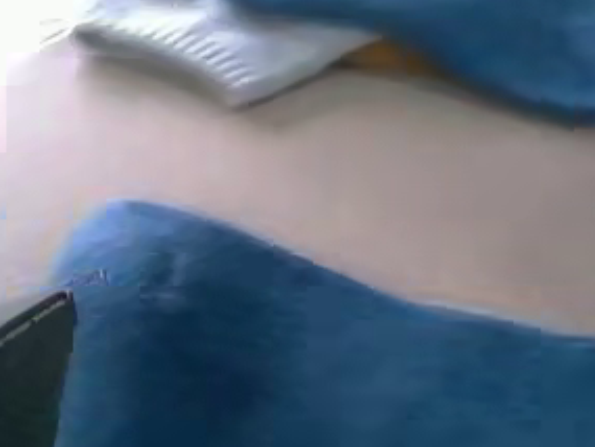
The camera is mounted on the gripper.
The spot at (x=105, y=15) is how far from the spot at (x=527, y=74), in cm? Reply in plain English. From the spot at (x=527, y=74) to the spot at (x=105, y=15) it is 14.0 cm.
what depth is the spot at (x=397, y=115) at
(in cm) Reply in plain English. In this image, the depth of the spot at (x=397, y=115) is roughly 26.4 cm.
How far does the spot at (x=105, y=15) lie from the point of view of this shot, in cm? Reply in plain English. The spot at (x=105, y=15) sits 27.3 cm from the camera.
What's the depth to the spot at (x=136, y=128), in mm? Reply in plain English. In camera coordinates, the spot at (x=136, y=128) has a depth of 244 mm.
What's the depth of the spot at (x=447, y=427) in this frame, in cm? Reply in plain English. The spot at (x=447, y=427) appears at a camera distance of 17.2 cm.
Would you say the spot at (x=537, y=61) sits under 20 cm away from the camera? Nope.
